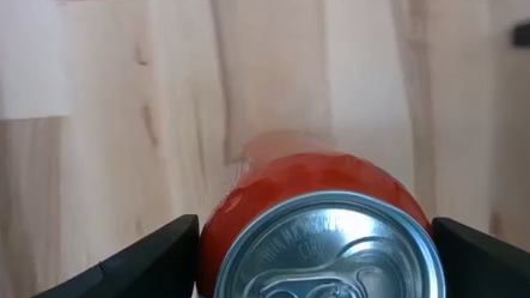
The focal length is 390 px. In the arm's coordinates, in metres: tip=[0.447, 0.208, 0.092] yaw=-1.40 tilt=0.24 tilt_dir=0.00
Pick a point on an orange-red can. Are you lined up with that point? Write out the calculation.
Orange-red can: at (316, 268)
Spot straight below the gripper: (316, 232)
Error right in the picture ≈ -0.002 m
Error up in the picture ≈ -0.003 m
Picture right, in the arm's axes = (cos(yaw), sin(yaw)) = (cos(-1.40), sin(-1.40)) = (0.170, -0.985)
Picture up, in the arm's axes = (-sin(yaw), cos(yaw)) = (0.985, 0.170)
Move = error right × picture right + error up × picture up = -0.002 × (0.170, -0.985) + (-0.003) × (0.985, 0.170) = (-0.003, 0.001) m
New position = tip + move = (0.447, 0.208) + (-0.003, 0.001) = (0.444, 0.209) m
Distance to move = √((-0.003)² + 0.001²) = 0.003 m
Lined up (within 0.02 m)? 0.003 < 0.02, so yes
